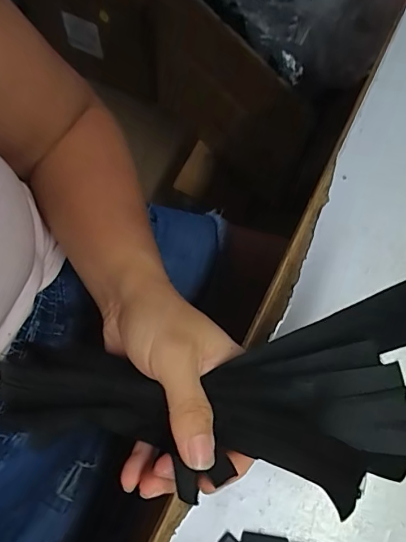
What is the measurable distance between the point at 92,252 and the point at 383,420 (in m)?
0.187

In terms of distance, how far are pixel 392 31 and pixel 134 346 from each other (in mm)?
335

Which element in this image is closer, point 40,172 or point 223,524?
point 223,524

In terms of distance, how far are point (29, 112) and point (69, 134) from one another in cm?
2.7

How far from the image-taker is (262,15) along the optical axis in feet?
1.948

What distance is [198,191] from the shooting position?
33.47 inches

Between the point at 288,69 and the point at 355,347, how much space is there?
0.482 m

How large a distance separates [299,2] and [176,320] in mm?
545

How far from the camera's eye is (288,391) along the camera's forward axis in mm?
201

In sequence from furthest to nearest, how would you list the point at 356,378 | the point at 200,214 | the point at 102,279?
the point at 200,214 → the point at 102,279 → the point at 356,378

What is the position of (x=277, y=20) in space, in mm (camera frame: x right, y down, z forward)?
(96, -319, 604)

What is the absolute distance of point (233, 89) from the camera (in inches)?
26.73

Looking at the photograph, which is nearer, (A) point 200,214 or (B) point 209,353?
(B) point 209,353

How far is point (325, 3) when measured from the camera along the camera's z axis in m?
0.611

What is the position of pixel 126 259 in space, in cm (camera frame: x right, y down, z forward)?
(-4.5, -0.6, 26.4)

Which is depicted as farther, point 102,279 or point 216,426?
point 102,279

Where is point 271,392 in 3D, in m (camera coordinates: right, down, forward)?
(0.031, 0.056, 0.202)

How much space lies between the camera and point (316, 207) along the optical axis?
0.308 m

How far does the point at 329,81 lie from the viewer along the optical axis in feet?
2.013

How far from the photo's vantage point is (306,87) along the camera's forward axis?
24.94 inches

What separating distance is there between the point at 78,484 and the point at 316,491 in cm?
24.4

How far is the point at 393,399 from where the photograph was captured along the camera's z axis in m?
0.196

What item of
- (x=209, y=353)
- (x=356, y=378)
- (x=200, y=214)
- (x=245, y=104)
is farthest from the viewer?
(x=245, y=104)
